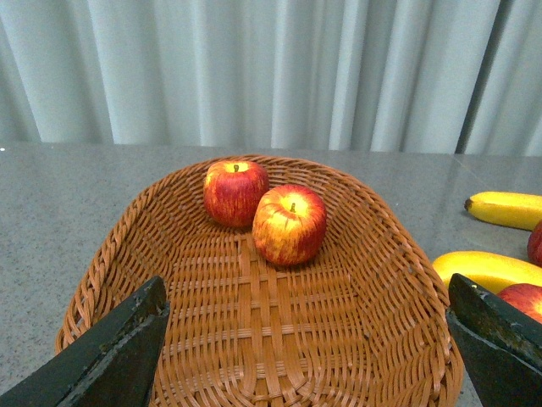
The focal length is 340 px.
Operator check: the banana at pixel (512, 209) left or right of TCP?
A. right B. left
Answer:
A
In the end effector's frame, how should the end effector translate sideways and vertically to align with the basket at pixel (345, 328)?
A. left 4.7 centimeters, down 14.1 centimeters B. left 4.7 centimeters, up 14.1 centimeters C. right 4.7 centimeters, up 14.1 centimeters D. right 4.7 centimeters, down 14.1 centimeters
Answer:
D
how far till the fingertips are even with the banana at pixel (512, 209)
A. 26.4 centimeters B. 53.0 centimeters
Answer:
A
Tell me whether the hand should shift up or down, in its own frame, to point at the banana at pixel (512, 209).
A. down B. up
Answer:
A
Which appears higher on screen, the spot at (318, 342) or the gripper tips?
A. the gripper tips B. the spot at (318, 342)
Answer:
A
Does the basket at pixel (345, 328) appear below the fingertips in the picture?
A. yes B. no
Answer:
A
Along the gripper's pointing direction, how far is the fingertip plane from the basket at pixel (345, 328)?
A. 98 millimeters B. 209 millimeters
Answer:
A
